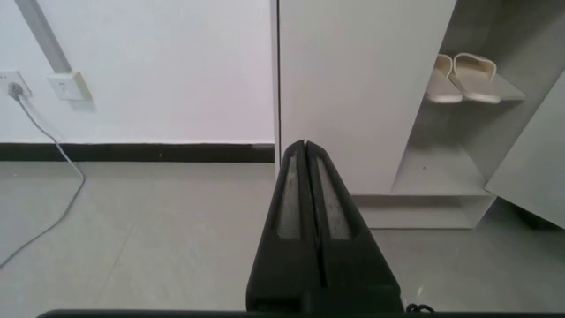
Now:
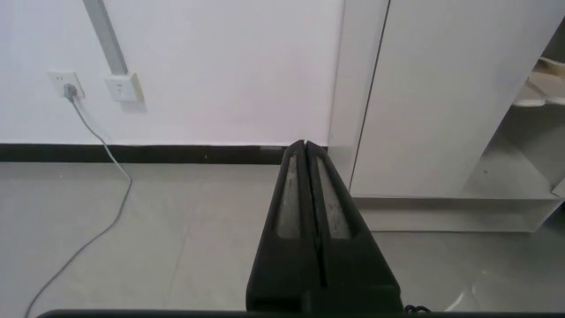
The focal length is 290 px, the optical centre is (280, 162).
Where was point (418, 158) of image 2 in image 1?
[343, 155]
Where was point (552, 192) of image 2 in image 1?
[484, 187]
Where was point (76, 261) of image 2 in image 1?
[15, 259]
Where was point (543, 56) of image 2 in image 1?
[477, 52]
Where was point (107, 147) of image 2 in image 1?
[59, 145]
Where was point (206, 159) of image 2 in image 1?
[159, 157]
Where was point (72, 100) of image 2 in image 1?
[18, 98]
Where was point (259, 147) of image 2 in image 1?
[211, 146]
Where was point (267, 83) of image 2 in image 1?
[211, 81]
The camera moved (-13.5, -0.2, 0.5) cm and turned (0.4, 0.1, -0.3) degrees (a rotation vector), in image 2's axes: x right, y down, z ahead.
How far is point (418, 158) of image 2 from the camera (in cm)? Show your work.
In image 1: (343, 155)
Lens distortion: small
Without the rotation = (343, 155) rotated by (-0.4, -0.1, 0.3) degrees = (342, 157)
Shift in x = 342 - 418 = -76 px
Pixels from centre = 342 - 280 = 62 px
Depth = (focal length * move right - pixels from centre * move ahead) / shift = (290 * (-13.5) - 62 * 0.5) / (-76) = (-3915 - 31) / (-76) = -3946 / (-76) = 51.9 cm
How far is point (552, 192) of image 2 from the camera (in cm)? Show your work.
In image 1: (484, 187)
Lens distortion: small
Without the rotation = (484, 187) rotated by (-0.4, -0.1, 0.3) degrees = (483, 190)
Shift in x = 483 - 552 = -69 px
Pixels from centre = 483 - 280 = 203 px
Depth = (focal length * move right - pixels from centre * move ahead) / shift = (290 * (-13.5) - 203 * 0.5) / (-69) = (-3915 - 101.5) / (-69) = -4016.5 / (-69) = 58.2 cm
